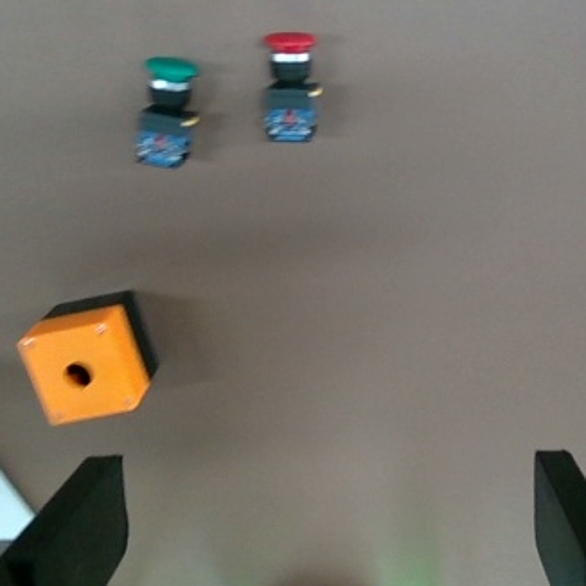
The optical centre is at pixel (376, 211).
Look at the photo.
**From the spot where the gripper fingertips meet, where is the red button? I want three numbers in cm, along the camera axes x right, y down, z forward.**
(-5.3, -15.2, 35.5)

